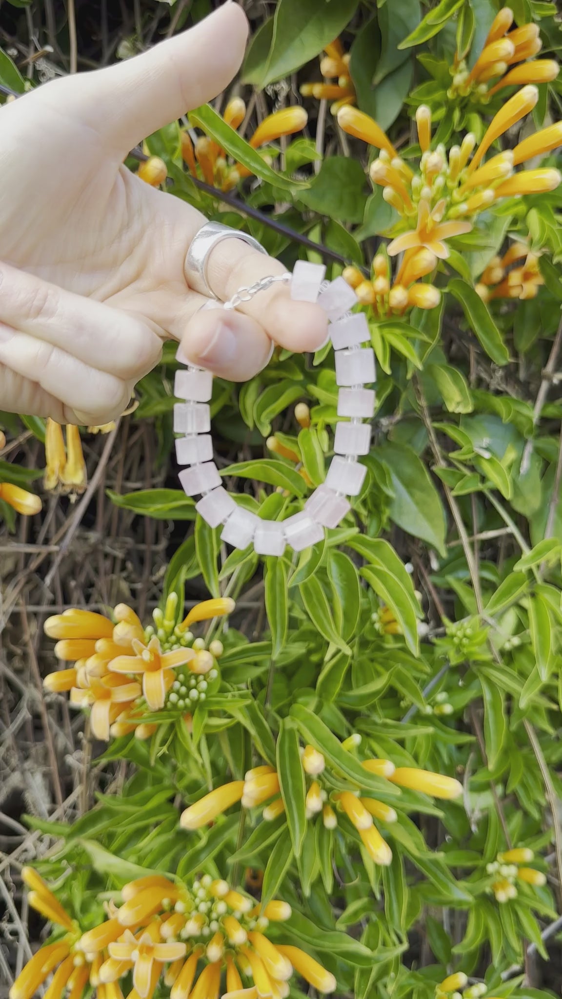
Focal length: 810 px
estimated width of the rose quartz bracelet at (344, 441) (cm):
6.9
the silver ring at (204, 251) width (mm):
22
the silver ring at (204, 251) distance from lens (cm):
26.3
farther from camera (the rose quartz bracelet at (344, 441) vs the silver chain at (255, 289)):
rose quartz bracelet
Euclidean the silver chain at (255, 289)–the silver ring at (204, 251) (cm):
3.9
